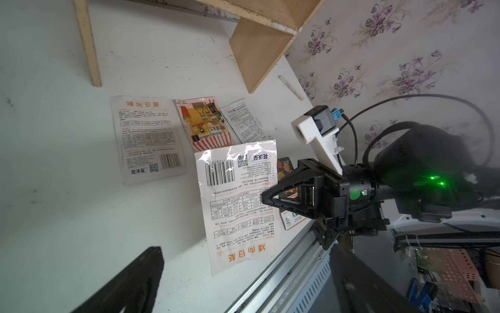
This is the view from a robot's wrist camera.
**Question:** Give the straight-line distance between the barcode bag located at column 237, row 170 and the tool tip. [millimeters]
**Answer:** 134 millimetres.

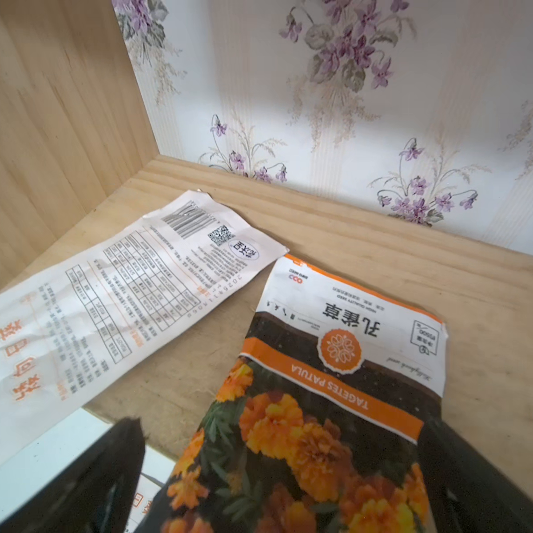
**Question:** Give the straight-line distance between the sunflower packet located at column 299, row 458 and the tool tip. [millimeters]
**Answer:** 51 millimetres.

